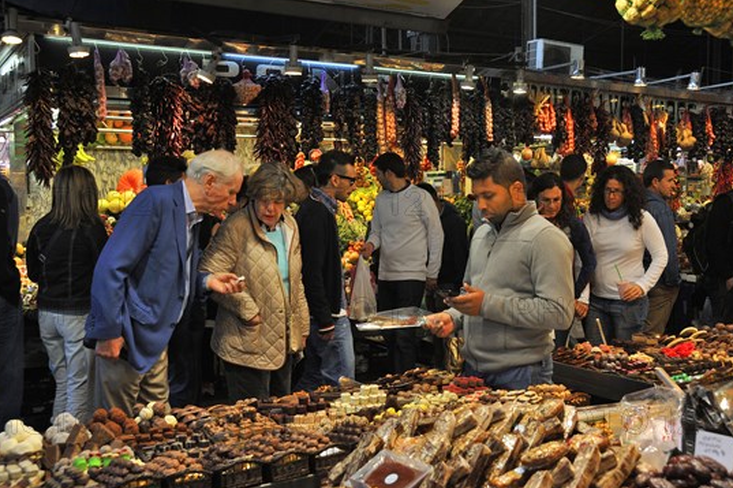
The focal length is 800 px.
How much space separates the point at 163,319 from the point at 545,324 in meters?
1.88

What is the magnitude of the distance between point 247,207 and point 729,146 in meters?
8.63

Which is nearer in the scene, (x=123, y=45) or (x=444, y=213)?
(x=123, y=45)

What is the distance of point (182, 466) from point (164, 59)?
5240mm

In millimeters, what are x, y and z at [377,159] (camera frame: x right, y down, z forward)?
(100, -774, 7334)

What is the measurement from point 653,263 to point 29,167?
478 cm

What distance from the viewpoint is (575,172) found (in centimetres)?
667

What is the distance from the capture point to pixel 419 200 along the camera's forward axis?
24.0ft

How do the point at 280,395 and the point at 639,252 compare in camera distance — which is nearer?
the point at 280,395

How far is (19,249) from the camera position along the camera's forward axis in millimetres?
7502

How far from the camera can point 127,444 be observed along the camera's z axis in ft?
10.5

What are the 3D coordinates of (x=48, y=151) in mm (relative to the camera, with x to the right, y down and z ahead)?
(-2430, -709, 6151)

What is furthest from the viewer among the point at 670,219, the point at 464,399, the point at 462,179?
the point at 462,179

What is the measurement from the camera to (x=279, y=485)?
9.63 feet

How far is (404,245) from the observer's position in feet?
23.8

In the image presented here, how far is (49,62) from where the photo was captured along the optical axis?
22.0ft

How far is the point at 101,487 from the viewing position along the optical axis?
8.61 feet

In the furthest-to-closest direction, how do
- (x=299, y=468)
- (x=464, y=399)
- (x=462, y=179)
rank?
(x=462, y=179) → (x=464, y=399) → (x=299, y=468)

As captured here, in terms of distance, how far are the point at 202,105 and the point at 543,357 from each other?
4.08 m

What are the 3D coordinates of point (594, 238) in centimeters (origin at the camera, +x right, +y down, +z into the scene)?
(176, -4, 618)

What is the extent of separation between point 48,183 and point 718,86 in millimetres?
9767

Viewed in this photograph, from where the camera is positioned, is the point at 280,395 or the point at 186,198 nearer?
the point at 186,198

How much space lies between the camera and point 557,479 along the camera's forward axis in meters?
2.42
